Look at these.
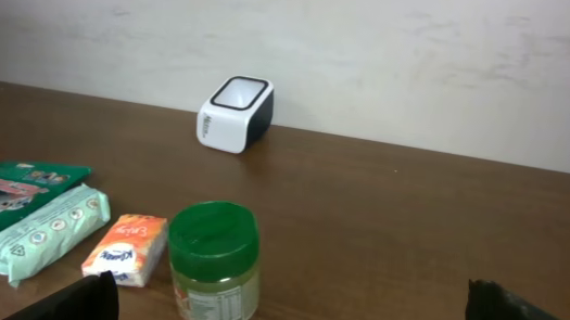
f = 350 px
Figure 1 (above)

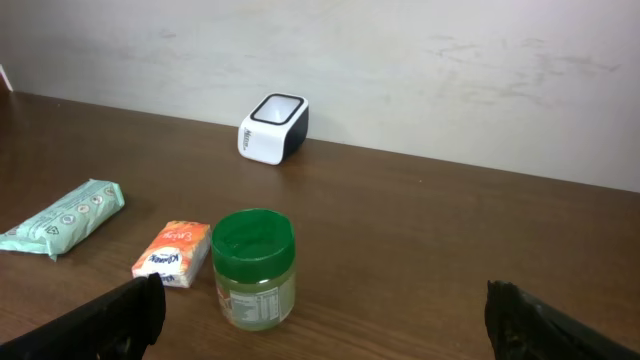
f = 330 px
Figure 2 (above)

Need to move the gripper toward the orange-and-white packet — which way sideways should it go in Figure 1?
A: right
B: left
B
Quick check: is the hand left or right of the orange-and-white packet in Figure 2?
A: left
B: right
B
